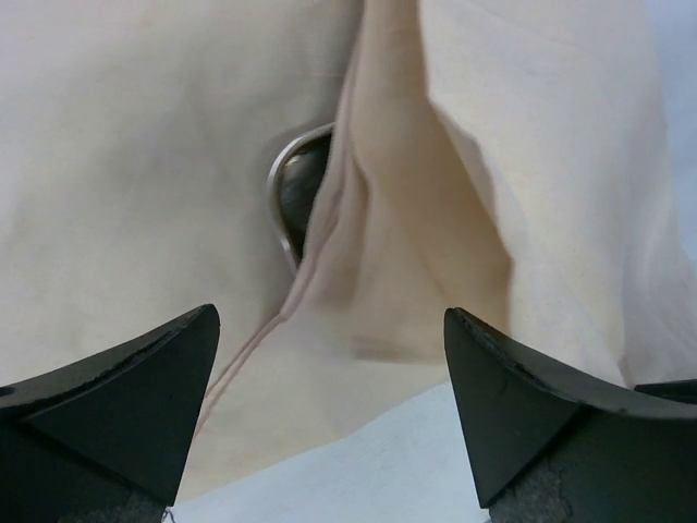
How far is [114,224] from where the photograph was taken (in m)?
0.220

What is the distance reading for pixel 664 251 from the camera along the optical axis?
0.372 metres

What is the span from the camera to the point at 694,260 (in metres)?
0.399

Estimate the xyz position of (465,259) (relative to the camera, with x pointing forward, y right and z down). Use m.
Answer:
(0.259, 0.072, -0.004)

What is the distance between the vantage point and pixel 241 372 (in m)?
0.272

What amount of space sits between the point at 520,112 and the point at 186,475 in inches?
12.52

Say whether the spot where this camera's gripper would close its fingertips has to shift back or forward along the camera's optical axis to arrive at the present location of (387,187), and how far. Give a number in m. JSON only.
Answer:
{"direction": "forward", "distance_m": 0.099}

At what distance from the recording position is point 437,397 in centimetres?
34.0

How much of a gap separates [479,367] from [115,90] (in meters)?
0.204

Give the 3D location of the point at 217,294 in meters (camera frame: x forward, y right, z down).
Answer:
(0.251, -0.076, 0.017)

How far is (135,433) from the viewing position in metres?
0.093

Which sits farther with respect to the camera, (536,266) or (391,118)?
(536,266)

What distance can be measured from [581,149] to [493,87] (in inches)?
3.56

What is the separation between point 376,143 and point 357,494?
0.889 feet

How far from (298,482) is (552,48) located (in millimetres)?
348

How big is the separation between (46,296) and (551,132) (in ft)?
1.036

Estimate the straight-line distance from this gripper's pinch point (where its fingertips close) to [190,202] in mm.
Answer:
125

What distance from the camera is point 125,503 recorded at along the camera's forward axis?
0.089 meters

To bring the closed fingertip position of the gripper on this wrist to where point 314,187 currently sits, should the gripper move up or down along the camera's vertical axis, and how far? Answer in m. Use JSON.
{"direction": "up", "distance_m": 0.063}

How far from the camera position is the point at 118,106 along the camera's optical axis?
0.673 ft

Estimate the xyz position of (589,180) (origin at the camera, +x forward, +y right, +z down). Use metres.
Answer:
(0.304, 0.174, -0.062)

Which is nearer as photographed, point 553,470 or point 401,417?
point 553,470

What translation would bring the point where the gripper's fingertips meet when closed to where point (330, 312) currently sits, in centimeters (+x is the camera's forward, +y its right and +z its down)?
(12.2, -0.5, 1.2)

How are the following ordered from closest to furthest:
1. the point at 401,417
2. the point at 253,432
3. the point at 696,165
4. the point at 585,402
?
1. the point at 585,402
2. the point at 253,432
3. the point at 401,417
4. the point at 696,165

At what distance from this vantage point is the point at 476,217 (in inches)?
9.88

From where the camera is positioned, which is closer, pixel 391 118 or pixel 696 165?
pixel 391 118

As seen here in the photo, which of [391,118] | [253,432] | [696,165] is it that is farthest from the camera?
[696,165]
